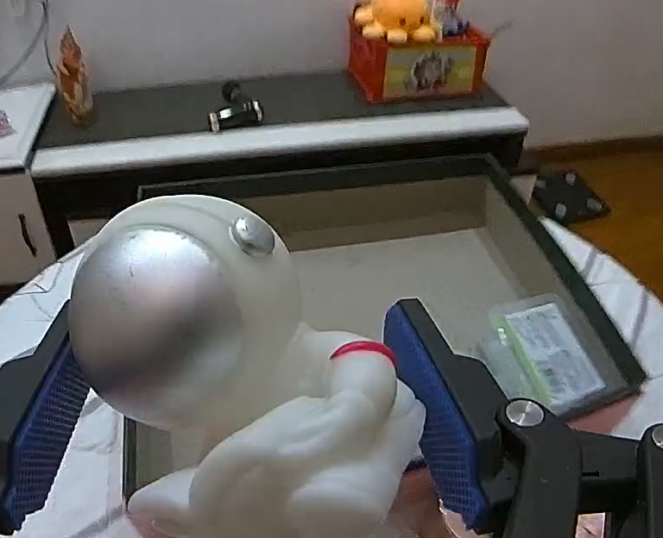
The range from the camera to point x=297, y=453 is 72 millimeters.
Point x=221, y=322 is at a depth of 77 millimeters.
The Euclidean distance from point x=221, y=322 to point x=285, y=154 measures 1066 millimeters.
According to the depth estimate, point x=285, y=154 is 1110 millimeters from the camera.
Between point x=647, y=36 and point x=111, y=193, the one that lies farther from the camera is point x=647, y=36.
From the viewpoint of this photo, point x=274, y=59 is 1342 millimeters away.
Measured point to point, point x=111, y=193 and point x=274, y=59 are 583 millimeters apart.
